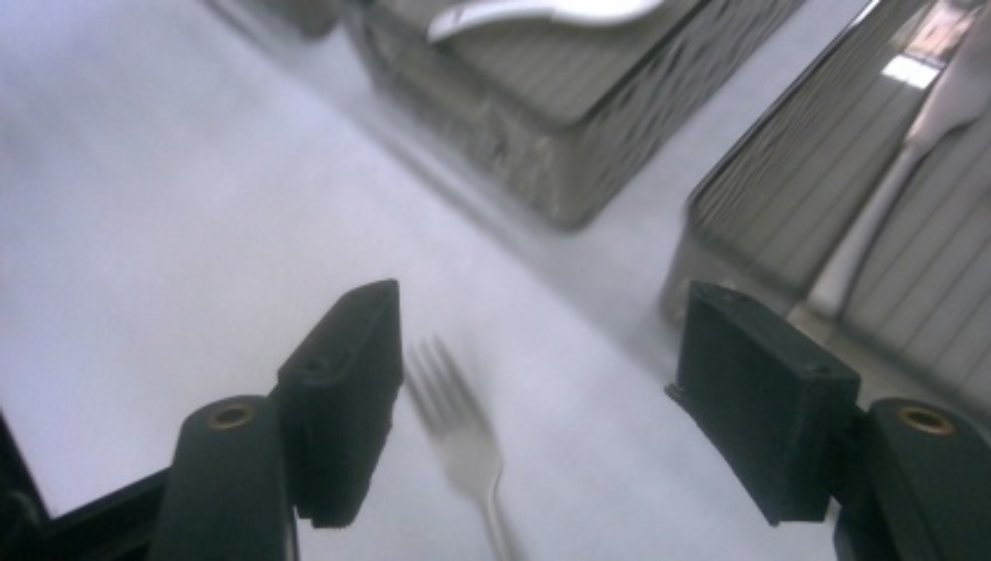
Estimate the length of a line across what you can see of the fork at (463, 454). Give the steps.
Physical span ≈ 2.3 cm
Endpoints: (444, 464), (495, 440)
Span in the image = √((495 − 444)² + (464 − 440)²) = 56 px
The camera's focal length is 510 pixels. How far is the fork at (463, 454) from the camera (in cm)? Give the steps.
Depth = focal length × physical span / span in the image = 510 × 2.3 / 56 = 20.9 cm
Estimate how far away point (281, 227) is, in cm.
25.7
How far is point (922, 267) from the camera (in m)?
0.200
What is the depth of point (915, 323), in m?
0.193
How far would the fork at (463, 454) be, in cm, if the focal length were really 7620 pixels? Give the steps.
Depth = focal length × physical span / span in the image = 7620 × 2.3 / 56 = 313.0 cm
